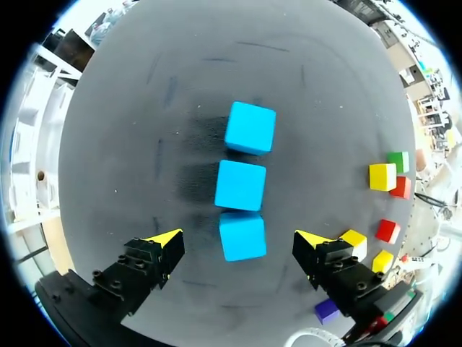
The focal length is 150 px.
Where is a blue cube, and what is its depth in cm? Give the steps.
Location: (250, 123)
Edges: (227, 124), (272, 133)
Size in pixels = √((272 − 227)² + (133 − 124)²) = 46 px
Physical size ≈ 3.0 cm
Distance from the camera = focal length × physical size ÷ size in pixels = 150 × 3.0 ÷ 46 = 9.8 cm
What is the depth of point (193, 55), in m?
0.119
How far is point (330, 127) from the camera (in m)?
0.132
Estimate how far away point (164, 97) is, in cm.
11.9
